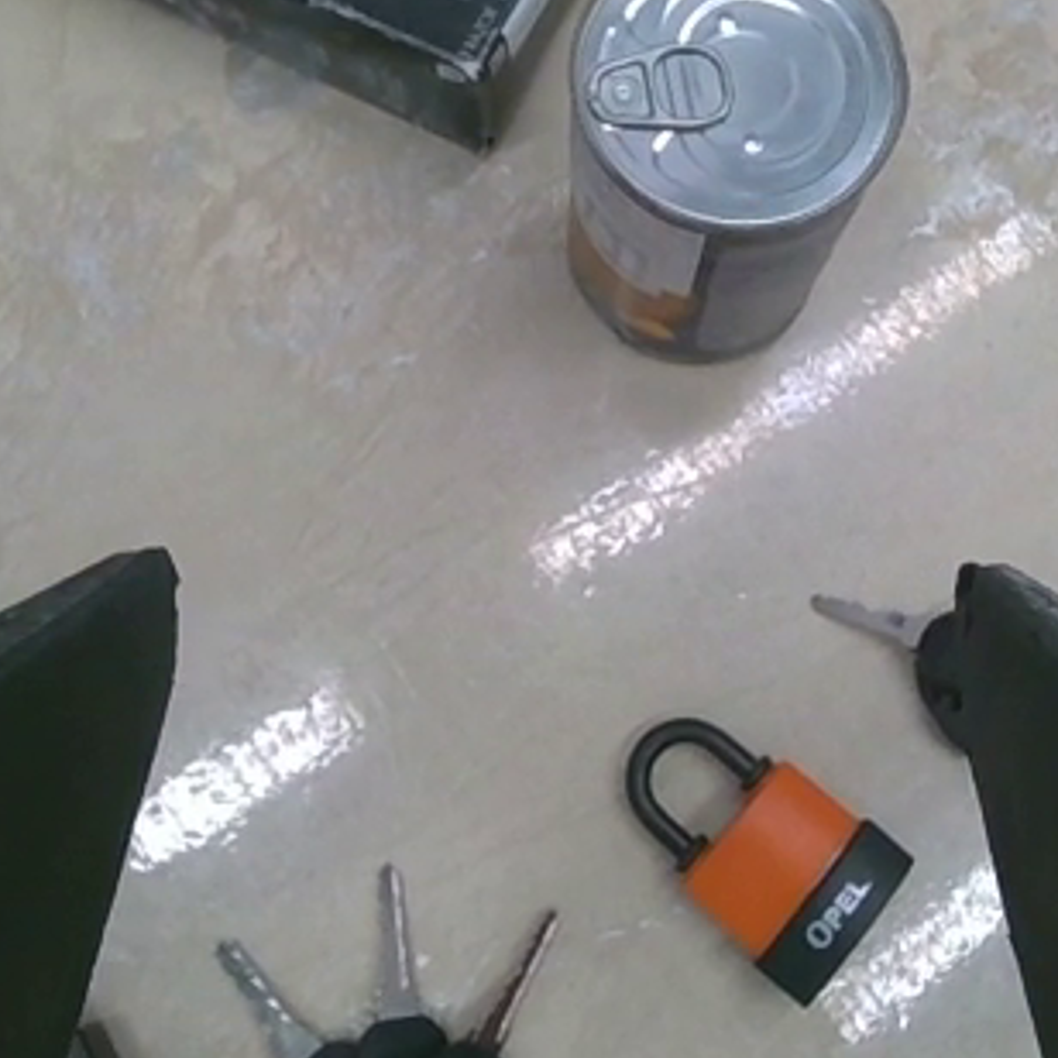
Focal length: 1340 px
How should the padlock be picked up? Grip it firmly by its body
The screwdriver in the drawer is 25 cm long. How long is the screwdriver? 25 cm
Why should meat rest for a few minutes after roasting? Resting helps the meat keep its juices when it is sliced.
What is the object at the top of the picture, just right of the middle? A metal can with a pull tab
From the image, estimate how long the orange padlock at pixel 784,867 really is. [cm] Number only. 7.2
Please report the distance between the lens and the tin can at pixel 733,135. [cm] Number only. 29.3
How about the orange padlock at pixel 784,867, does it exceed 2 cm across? yes
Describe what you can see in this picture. A can, an orange and black padlock, some keys and the corner of a dark box lie on a shiny beige surface between two dark gripper fingers.
